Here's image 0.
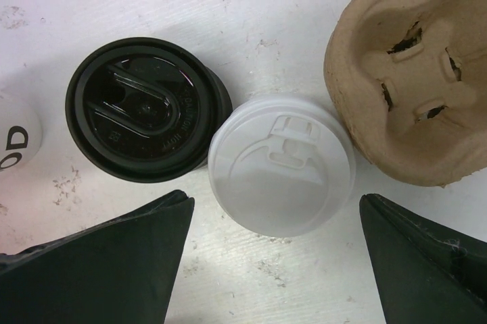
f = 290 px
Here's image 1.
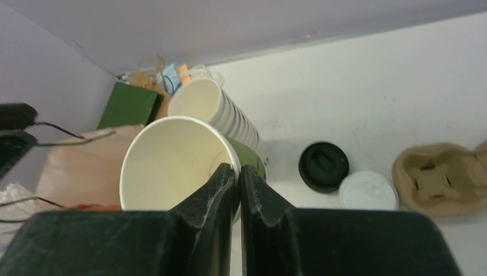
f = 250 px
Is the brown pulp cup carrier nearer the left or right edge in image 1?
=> right
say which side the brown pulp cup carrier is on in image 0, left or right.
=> right
